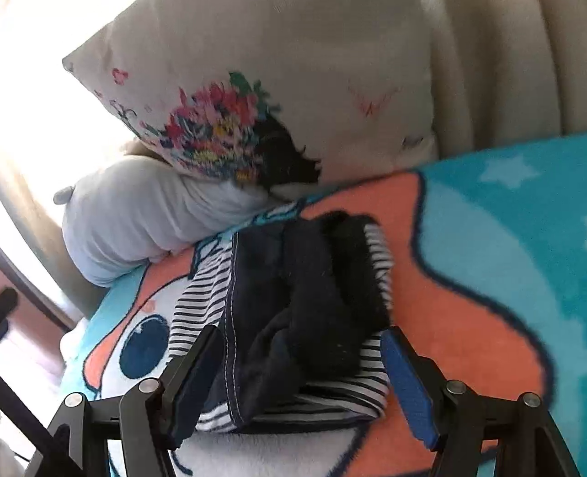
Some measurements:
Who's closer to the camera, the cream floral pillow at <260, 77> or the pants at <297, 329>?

That would be the pants.

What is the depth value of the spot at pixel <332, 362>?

The camera is 12.3 centimetres from the spot at pixel <332, 362>.

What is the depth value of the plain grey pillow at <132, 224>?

I'd estimate 33.4 centimetres.

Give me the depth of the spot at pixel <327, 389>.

It's about 12.7 centimetres away.

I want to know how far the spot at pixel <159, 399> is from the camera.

Roughly 6.5 centimetres.

